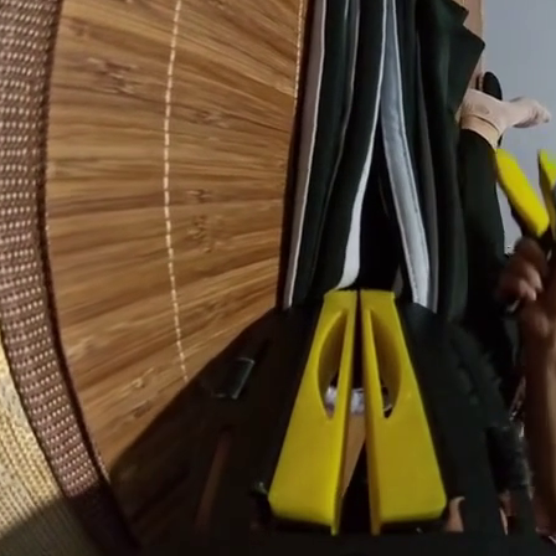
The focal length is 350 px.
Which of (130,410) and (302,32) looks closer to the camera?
(130,410)

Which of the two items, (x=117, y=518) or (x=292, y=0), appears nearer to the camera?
(x=117, y=518)

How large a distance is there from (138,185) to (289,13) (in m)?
0.122

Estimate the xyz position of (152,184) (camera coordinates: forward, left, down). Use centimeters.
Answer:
(10.7, 4.0, -2.9)

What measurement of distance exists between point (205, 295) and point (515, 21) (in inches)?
120.23

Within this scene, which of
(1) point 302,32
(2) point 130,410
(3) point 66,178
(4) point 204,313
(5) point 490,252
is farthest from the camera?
(5) point 490,252

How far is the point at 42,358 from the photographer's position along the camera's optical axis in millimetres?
82

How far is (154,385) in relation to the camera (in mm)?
114

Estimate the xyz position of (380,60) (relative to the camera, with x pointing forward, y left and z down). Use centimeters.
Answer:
(16.4, -5.0, -11.9)

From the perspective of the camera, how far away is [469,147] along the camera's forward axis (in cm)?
64.5

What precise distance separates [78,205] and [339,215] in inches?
4.72

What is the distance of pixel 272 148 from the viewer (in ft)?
0.521

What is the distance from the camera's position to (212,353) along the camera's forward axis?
0.140 m

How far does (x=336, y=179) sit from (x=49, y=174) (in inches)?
5.14

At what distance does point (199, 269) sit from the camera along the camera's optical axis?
130mm

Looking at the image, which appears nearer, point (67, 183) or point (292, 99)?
point (67, 183)

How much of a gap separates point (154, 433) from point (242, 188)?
101 millimetres

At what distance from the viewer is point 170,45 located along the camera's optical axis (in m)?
0.100

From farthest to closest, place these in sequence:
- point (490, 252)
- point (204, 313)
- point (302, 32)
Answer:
point (490, 252) > point (302, 32) > point (204, 313)

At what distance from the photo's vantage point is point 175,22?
9.9 centimetres

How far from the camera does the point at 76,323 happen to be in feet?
0.294

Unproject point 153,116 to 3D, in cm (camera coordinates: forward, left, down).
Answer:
(10.2, 4.1, -5.0)

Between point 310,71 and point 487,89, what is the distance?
4.473ft
